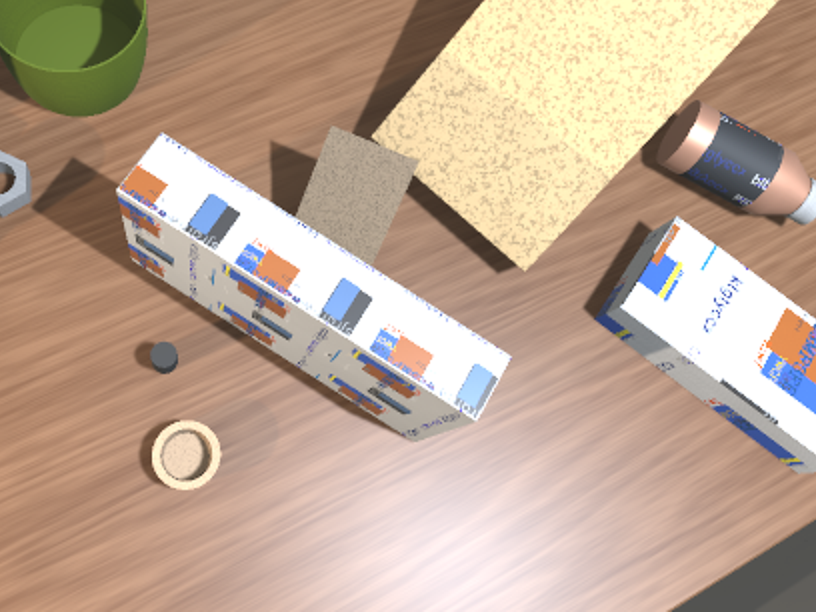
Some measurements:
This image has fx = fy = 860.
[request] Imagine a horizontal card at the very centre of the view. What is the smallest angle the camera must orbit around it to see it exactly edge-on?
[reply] 71 deg
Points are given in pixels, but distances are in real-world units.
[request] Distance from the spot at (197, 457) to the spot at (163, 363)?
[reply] 5.7cm
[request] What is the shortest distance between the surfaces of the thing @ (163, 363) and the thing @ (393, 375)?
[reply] 3.2cm
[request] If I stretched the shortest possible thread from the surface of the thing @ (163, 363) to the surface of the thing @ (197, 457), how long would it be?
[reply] 3.0cm
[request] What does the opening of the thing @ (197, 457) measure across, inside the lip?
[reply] 2.8cm
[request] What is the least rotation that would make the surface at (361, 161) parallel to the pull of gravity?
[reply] 44 deg
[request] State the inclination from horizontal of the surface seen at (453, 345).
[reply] 0 deg
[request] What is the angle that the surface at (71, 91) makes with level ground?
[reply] 88 deg
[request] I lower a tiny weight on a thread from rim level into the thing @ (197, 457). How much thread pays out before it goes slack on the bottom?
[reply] 1.3cm
